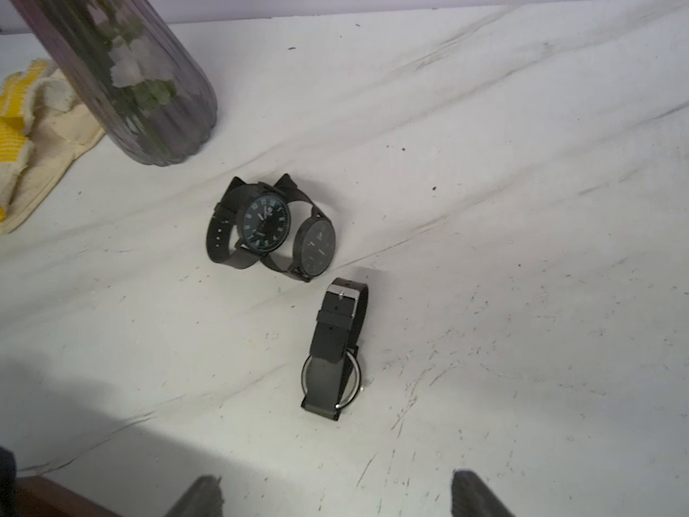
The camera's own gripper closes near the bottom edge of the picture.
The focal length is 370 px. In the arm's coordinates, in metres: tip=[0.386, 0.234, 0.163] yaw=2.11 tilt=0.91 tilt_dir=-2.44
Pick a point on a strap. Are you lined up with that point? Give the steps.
Strap: at (340, 319)
Going straight down, the gripper lands at: (380, 477)
Offset right in the image ≈ -0.018 m
Offset up in the image ≈ 0.083 m
Image right, in the arm's axes = (cos(yaw), sin(yaw)) = (cos(2.11), sin(2.11)) = (-0.513, 0.858)
Image up, in the arm's axes = (-sin(yaw), cos(yaw)) = (-0.858, -0.513)
Move = offset right · image right + offset up · image up = -0.018 · (-0.513, 0.858) + 0.083 · (-0.858, -0.513) = (-0.062, -0.058) m
Target = tip + move = (0.386, 0.234) + (-0.062, -0.058) = (0.324, 0.176) m
Length of the move = √((-0.062)² + (-0.058)²) = 0.085 m
Lined up (within 0.02 m)? 0.085 ≥ 0.02, so no
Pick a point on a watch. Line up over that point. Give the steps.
Watch: at (252, 209)
Going straight down, the gripper lands at: (380, 477)
Offset right in the image ≈ -0.074 m
Offset up in the image ≈ 0.151 m
Image right, in the arm's axes = (cos(yaw), sin(yaw)) = (cos(2.11), sin(2.11)) = (-0.513, 0.858)
Image up, in the arm's axes = (-sin(yaw), cos(yaw)) = (-0.858, -0.513)
Move = offset right · image right + offset up · image up = -0.074 · (-0.513, 0.858) + 0.151 · (-0.858, -0.513) = (-0.092, -0.141) m
Target = tip + move = (0.386, 0.234) + (-0.092, -0.141) = (0.294, 0.093) m
Length of the move = √((-0.092)² + (-0.141)²) = 0.168 m
Lined up before moving (within 0.02 m)? 0.168 ≥ 0.02, so no
